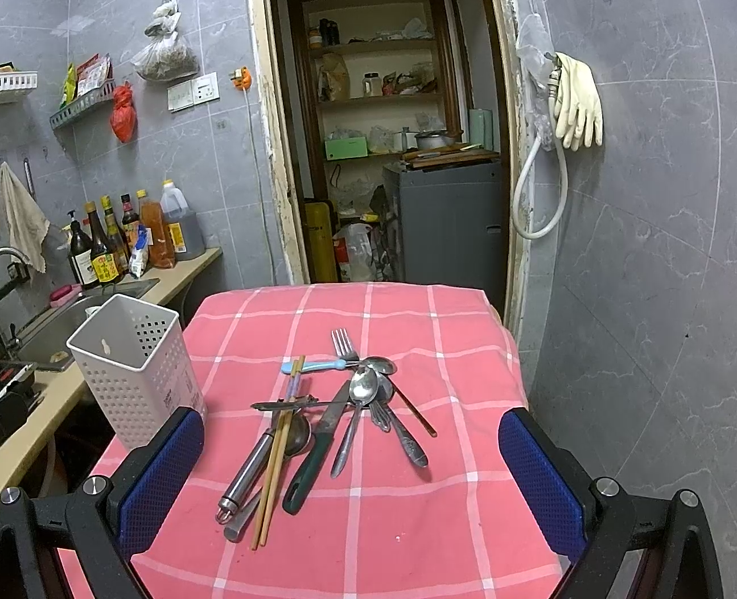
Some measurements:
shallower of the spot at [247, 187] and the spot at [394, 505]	the spot at [394, 505]
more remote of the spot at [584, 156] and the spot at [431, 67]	the spot at [431, 67]
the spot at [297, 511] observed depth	26.6 cm
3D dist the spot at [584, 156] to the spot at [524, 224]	29.6 cm
